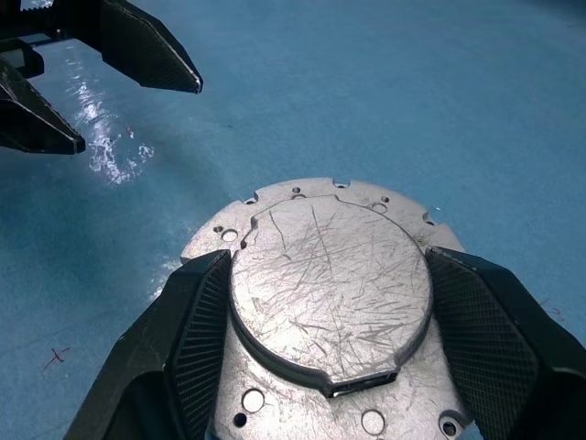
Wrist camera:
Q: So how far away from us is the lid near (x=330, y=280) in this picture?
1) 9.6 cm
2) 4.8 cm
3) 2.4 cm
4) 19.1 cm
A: 1
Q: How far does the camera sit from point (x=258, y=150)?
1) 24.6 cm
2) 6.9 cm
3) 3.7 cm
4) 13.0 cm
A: 1
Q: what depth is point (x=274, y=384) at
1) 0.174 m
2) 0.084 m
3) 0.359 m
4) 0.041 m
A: 2
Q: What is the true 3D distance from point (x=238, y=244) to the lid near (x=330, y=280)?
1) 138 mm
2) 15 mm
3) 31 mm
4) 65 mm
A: 3
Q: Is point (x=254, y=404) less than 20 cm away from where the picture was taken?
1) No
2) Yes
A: 2
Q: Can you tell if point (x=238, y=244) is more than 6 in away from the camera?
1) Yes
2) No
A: 2
